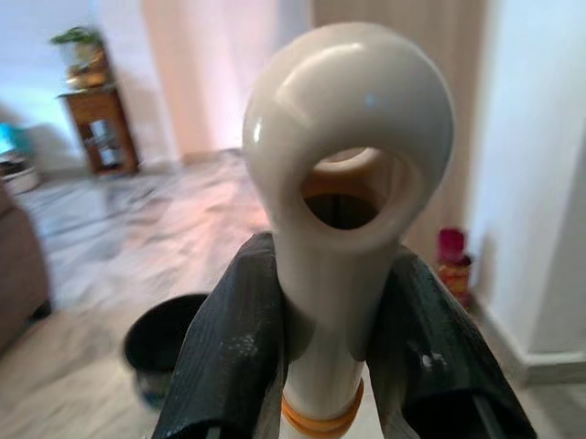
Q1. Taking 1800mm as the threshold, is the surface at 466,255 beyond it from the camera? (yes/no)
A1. no

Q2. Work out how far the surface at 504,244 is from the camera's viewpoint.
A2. Roughly 946mm.

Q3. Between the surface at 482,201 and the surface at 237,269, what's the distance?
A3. ~1101mm

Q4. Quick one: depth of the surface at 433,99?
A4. 61mm.

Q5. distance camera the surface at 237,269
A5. Looks like 72mm.

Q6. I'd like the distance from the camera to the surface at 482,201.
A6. Estimated at 1037mm.

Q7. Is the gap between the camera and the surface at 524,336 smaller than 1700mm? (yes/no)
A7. yes

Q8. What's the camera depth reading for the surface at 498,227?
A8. I'd say 963mm.

